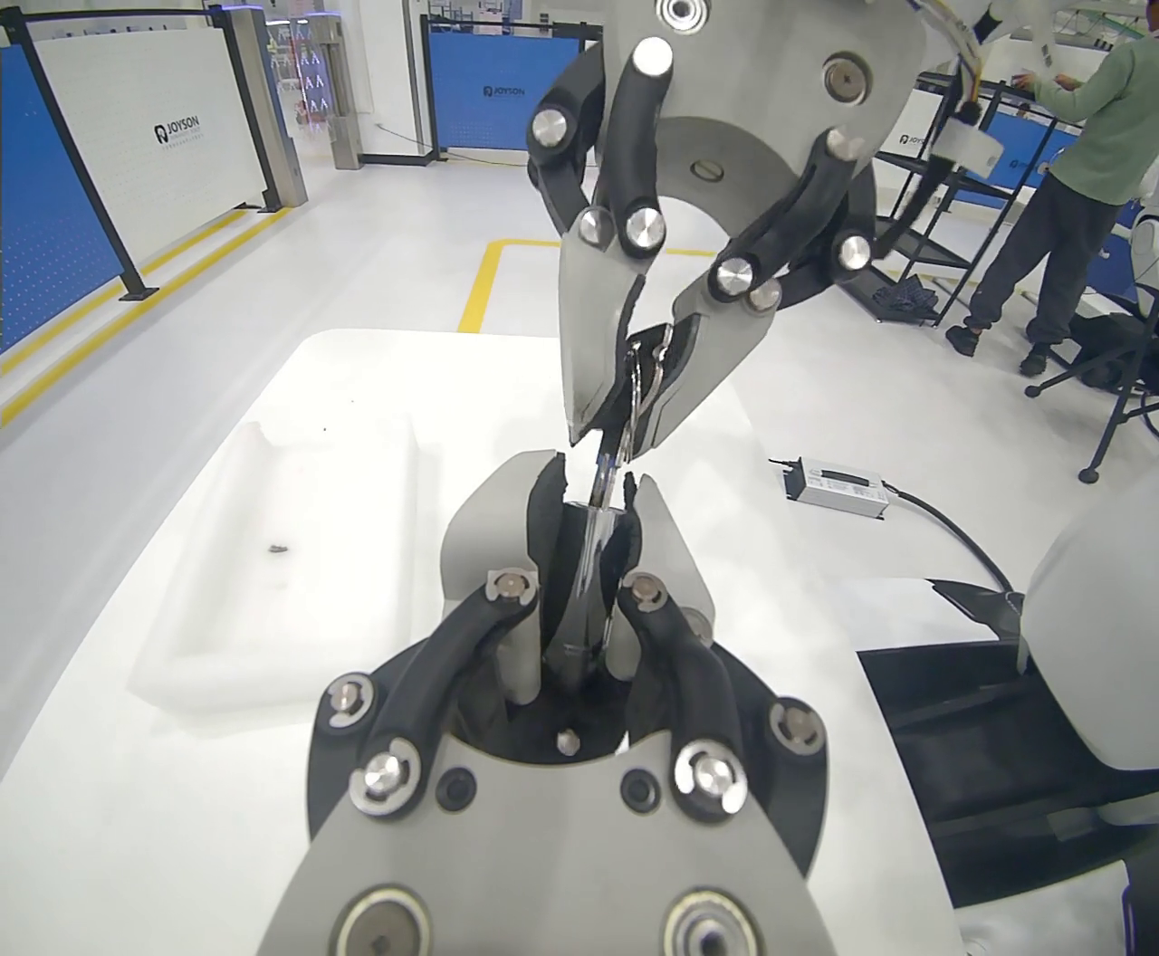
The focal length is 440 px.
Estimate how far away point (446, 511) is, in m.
0.410
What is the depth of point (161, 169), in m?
2.070
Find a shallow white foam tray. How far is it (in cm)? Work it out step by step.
Position in the image: (255, 622)
Opposite edges: (178, 561), (410, 571)
Apparent size = √((410 − 178)² + (571 − 561)²) = 232 px
Real size ≈ 16.9 cm
Distance from the camera = focal length × real size / apparent size = 440 × 16.9 / 232 = 32.1 cm
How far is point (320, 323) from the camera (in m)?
1.911
